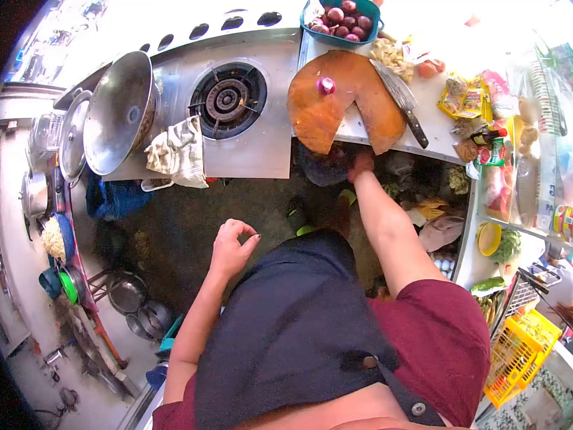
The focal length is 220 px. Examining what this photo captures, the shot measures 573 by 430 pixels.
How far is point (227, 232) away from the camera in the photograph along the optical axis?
0.495 m

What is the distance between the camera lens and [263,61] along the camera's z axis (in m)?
0.557

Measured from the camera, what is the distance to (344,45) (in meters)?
0.489

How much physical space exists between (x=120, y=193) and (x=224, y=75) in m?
1.492

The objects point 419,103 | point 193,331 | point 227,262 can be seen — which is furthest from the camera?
point 419,103

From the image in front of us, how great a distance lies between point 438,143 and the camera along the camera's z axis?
0.498 metres

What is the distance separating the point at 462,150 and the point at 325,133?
1.387 feet

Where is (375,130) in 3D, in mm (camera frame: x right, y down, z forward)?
(231, -228, 521)

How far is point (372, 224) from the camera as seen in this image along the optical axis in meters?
0.468

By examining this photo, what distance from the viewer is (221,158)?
639 millimetres

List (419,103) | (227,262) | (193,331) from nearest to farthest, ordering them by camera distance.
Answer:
(193,331) → (227,262) → (419,103)

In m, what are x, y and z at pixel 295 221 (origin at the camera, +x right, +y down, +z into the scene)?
(0.057, 0.041, 1.374)

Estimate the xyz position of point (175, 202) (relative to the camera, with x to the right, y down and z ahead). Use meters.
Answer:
(-0.840, -0.094, 1.503)

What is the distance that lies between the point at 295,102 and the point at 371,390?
1.995 feet

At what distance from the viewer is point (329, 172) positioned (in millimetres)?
1150

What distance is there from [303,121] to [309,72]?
0.146m

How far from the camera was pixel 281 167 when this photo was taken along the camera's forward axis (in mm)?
610

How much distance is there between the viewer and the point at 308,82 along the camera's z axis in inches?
20.12

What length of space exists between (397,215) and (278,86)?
0.478 m

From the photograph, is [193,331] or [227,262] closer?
[193,331]

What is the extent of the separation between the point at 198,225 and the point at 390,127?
1.375 m

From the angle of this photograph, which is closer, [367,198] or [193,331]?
[193,331]

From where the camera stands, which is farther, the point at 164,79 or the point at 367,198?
the point at 164,79
